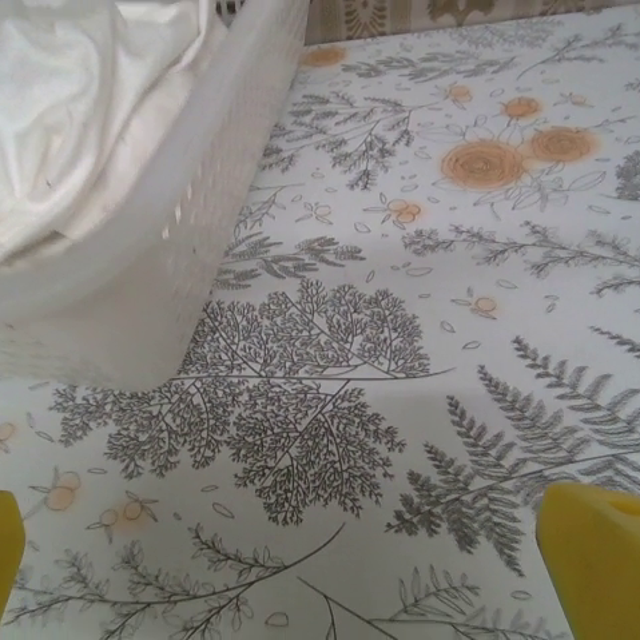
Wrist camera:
Q: Keeping the gripper still, would the cloth at [4, 128] need to go left to be in line with it? (Y/N)
A: N.
Q: Seen in the photo, is the basket at [106, 313] positioned left or right of the cloth at [4, 128]?
A: Right.
Q: gripper needs to back off from the cloth at [4, 128] — up or down in the frame?
A: Down.
Q: For the cloth at [4, 128] to reach the basket at [106, 313], which vertical direction in the image does it need to move?
A: Down.
